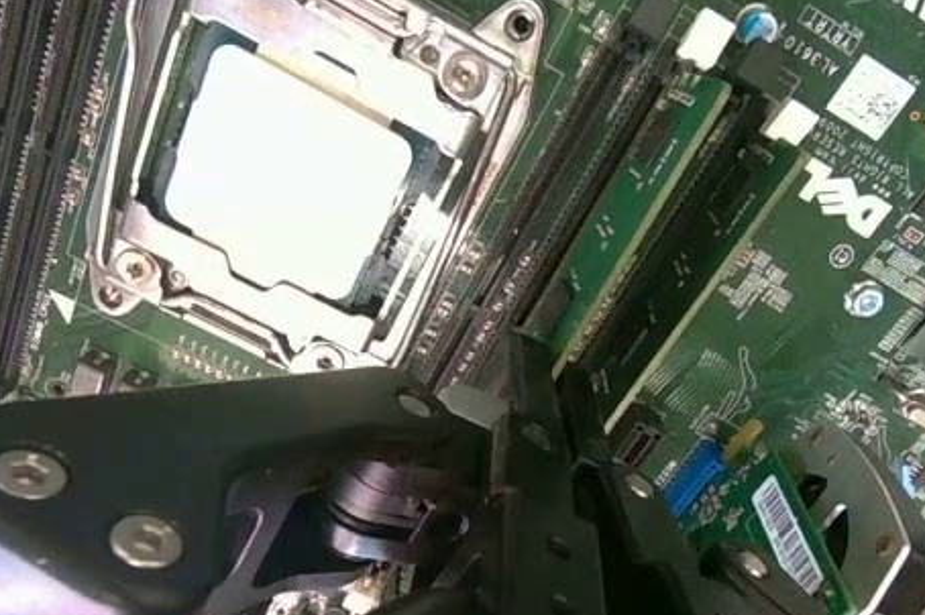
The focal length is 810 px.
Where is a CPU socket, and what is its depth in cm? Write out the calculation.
Position in the image: (314, 137)
Edges: (114, 116), (484, 200)
Size in the image = √((484 - 114)² + (200 - 116)²) = 379 px
Real size ≈ 7.8 cm
Depth = focal length × real size / size in the image = 810 × 7.8 / 379 = 16.7 cm
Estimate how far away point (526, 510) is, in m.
0.10
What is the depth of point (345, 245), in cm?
17.1
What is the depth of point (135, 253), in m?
0.17
